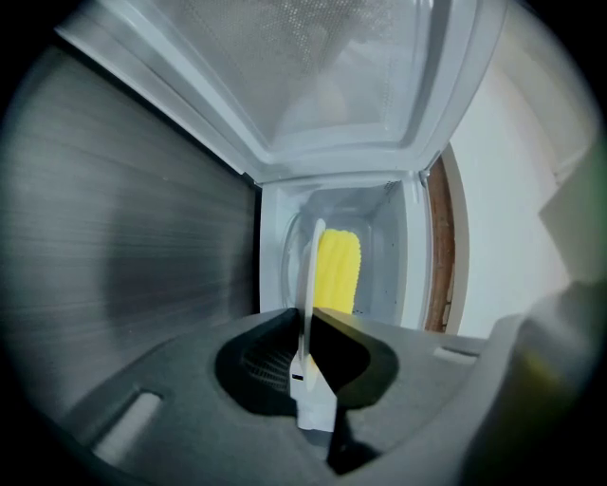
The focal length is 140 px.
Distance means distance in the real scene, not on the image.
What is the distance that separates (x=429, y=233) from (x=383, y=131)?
0.14 m

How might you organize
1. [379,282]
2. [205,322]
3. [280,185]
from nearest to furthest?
[205,322] < [280,185] < [379,282]

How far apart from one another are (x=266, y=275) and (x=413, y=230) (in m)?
0.21

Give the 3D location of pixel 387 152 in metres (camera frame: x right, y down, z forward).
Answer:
(0.091, -0.098, 0.128)

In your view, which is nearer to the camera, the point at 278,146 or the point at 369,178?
the point at 278,146

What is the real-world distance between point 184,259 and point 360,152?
0.21 m

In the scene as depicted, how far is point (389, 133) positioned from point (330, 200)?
0.24 metres

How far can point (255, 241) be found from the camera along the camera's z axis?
0.712ft

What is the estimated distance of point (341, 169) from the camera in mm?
167

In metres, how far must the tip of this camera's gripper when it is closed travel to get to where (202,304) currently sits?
0.12

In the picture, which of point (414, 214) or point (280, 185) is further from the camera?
point (280, 185)

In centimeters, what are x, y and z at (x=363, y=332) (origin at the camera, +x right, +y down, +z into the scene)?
(3.2, 4.9, 6.5)

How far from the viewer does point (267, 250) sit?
0.21 meters

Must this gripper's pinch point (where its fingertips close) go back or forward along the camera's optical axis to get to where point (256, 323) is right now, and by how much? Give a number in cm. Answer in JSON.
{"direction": "back", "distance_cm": 3.3}

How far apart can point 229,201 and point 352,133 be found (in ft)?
0.52

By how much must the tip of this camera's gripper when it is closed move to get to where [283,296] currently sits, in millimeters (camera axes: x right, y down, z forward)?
(-39, 30, 98)

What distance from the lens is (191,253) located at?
0.386ft

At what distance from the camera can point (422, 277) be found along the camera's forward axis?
0.491 feet

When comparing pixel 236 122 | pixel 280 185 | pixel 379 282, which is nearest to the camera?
pixel 236 122

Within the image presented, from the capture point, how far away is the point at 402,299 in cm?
16.2

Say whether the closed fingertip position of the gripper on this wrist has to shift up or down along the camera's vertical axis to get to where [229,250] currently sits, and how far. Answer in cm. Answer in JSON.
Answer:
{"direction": "up", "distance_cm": 4.3}

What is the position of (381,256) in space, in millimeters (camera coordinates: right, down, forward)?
(205, 40, 347)

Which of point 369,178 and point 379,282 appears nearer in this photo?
point 369,178

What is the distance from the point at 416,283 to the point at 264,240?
219 mm

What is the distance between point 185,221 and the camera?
0.11 metres

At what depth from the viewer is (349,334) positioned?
67 mm

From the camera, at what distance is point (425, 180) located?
0.484 feet
